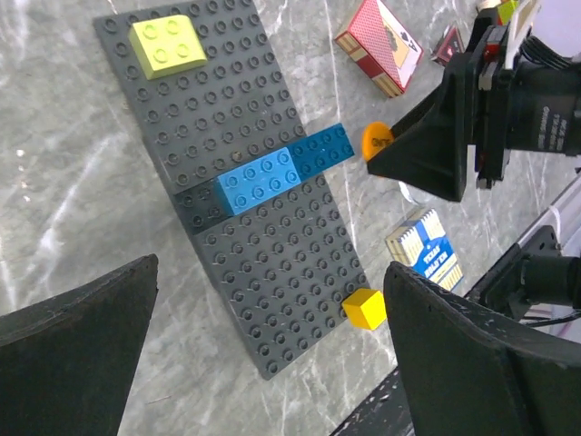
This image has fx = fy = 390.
Find the distance between the point at x=27, y=173 and the camera.
(A) 14 centimetres (B) 25 centimetres (C) 43 centimetres
(B)
Find the distance between the point at x=360, y=314 and the camera.
(A) 32 centimetres (B) 19 centimetres (C) 7 centimetres (D) 11 centimetres
(A)
Find the distance between the point at x=330, y=333 and the camera.
(A) 21 centimetres (B) 36 centimetres
(B)
Find the distance between the point at x=93, y=179 and the camera.
(A) 16 centimetres (B) 27 centimetres
(B)
